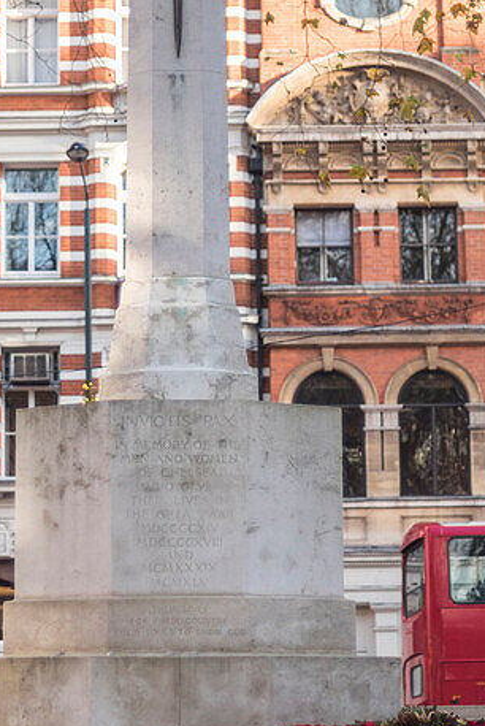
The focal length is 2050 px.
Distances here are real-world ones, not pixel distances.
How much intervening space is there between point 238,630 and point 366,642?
24792 millimetres

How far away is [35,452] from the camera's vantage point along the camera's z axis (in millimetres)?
12661

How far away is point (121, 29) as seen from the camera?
128 feet

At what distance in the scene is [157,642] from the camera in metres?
12.1

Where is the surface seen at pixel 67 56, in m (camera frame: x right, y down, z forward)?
(-3.33, -5.83, 38.69)

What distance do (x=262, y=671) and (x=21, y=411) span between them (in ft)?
7.15

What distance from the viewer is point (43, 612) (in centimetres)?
1246

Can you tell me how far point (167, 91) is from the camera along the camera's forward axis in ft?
42.5

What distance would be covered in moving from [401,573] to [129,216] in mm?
22391

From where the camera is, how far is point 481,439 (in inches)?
1512

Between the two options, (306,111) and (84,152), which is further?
(306,111)

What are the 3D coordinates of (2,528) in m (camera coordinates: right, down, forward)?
(-4.36, 3.00, 37.34)

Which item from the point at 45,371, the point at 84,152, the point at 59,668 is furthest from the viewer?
the point at 45,371

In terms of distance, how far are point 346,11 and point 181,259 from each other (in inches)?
1084

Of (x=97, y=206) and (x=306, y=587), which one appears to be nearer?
(x=306, y=587)

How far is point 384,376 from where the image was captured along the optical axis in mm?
38432

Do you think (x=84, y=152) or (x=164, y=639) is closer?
(x=164, y=639)

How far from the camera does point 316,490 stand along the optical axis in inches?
498

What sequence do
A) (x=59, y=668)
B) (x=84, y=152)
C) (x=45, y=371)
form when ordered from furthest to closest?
(x=45, y=371) → (x=84, y=152) → (x=59, y=668)

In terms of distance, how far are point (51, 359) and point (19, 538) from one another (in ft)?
82.9

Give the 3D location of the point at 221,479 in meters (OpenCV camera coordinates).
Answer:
(-0.13, 0.69, 12.31)

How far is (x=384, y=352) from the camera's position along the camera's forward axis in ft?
126

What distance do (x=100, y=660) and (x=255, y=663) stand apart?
0.90 metres
